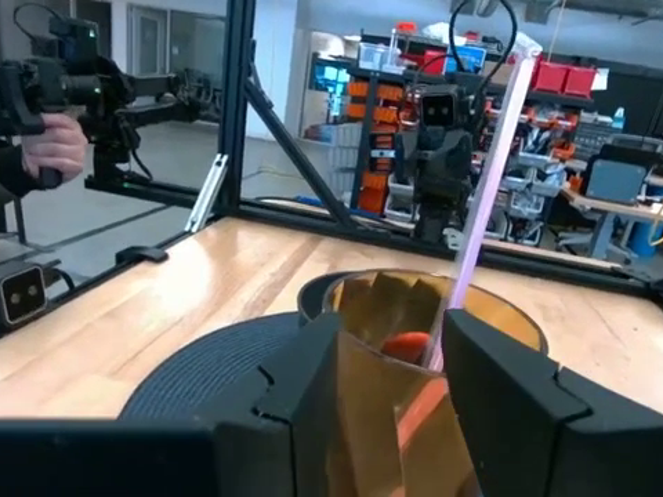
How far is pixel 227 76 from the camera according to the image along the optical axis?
731 mm

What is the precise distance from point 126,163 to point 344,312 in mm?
788

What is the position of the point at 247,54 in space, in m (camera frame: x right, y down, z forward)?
(-0.133, -0.311, 0.720)

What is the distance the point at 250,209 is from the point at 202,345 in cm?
43.2

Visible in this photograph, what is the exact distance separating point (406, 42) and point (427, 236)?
3.103m

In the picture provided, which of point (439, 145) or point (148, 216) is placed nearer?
point (439, 145)

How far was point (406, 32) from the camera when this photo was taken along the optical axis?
348.1cm

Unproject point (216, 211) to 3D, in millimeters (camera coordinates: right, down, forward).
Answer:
(-204, -65, 803)

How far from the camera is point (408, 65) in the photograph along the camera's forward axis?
273.6 centimetres

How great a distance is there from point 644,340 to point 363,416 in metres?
0.573

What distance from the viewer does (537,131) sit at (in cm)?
212.5

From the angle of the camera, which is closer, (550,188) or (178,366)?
(178,366)

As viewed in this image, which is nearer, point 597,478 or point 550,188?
point 597,478

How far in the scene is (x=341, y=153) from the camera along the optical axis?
2976 millimetres

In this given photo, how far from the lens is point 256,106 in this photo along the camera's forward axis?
0.733 meters

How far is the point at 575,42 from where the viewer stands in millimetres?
4342

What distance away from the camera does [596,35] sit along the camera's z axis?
14.062ft

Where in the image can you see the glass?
(420, 365)
